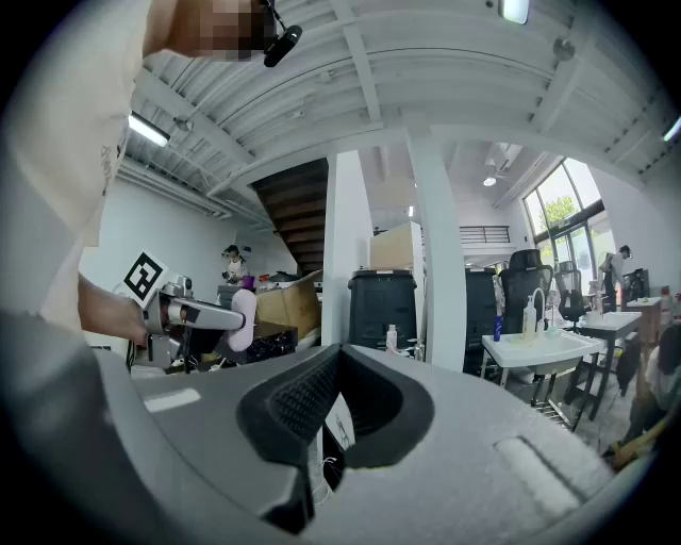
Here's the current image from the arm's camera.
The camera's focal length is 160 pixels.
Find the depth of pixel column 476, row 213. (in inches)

185.3 in

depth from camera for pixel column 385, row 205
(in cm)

608.1 cm

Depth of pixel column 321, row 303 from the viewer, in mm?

1702 mm

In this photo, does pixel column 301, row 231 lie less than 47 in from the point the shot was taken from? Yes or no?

No

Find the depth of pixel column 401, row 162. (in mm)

4761 mm

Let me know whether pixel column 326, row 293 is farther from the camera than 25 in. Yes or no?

Yes

